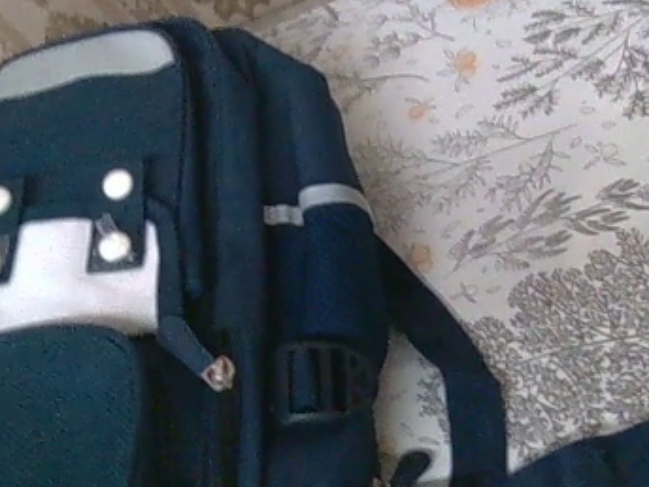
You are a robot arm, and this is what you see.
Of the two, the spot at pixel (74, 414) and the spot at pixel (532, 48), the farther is the spot at pixel (532, 48).
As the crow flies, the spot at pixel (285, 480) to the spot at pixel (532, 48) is 277mm.
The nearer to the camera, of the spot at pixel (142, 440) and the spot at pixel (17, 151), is the spot at pixel (142, 440).
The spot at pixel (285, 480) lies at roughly 283mm from the camera.
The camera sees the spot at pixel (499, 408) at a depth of 319mm.
